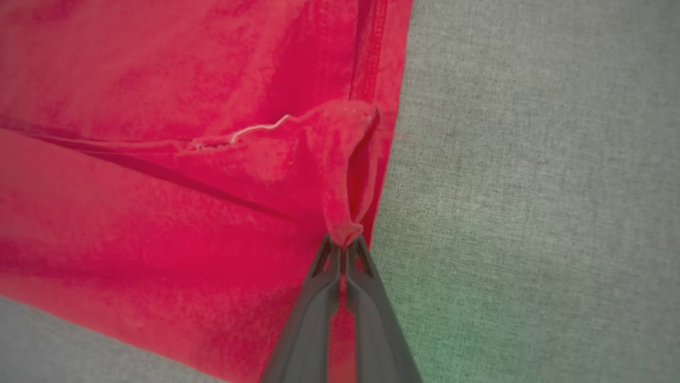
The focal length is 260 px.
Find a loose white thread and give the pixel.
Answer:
[270, 126]

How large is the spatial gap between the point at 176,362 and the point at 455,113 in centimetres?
16.2

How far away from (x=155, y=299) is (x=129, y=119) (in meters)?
0.084

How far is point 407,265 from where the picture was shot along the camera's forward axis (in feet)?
0.351

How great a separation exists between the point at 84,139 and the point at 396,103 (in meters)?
0.149

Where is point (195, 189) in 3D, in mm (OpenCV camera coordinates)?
(-61, 0, 111)

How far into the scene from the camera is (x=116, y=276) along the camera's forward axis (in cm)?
11.3

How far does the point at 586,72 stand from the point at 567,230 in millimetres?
76

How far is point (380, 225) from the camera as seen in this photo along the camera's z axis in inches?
4.33

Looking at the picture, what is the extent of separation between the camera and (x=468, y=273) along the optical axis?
4.12 inches

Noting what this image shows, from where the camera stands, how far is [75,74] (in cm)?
12.9

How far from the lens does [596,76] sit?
0.116 m

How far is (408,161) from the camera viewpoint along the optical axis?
113 millimetres

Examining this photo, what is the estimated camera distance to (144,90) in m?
0.123

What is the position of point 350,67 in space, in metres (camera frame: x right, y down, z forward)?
(0.005, -0.053, 0.113)
